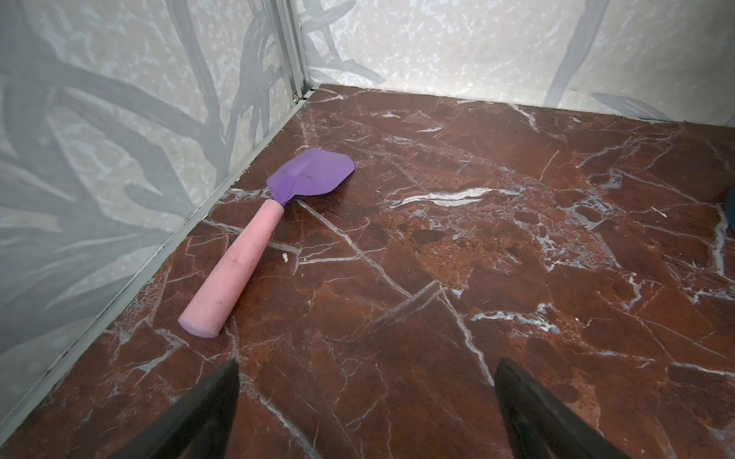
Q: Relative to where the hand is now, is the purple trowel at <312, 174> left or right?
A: I'd say left.
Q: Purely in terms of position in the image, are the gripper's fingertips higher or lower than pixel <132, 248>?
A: In the image, the gripper's fingertips appear lower than pixel <132, 248>.
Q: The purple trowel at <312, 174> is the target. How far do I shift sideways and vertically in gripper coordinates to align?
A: You'd move 0.047 metres to the left and 0.021 metres up.
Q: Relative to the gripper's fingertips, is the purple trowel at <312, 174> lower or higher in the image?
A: The purple trowel at <312, 174> is higher in the image.
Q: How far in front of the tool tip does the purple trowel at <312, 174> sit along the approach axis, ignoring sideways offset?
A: Roughly 0.177 metres ahead of the tips.
